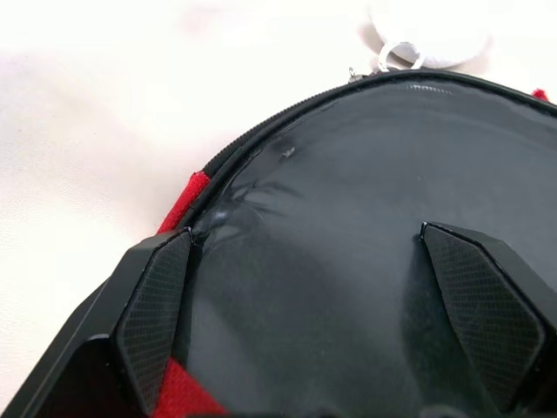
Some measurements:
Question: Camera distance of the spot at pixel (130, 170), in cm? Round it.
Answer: 16cm

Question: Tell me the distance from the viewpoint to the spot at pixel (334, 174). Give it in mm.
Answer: 113mm

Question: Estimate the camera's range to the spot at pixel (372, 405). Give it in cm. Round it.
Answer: 8cm

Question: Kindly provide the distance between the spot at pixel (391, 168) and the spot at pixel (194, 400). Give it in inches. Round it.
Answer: 4in

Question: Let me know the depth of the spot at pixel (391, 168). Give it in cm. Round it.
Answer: 12cm

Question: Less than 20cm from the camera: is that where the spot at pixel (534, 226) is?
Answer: Yes

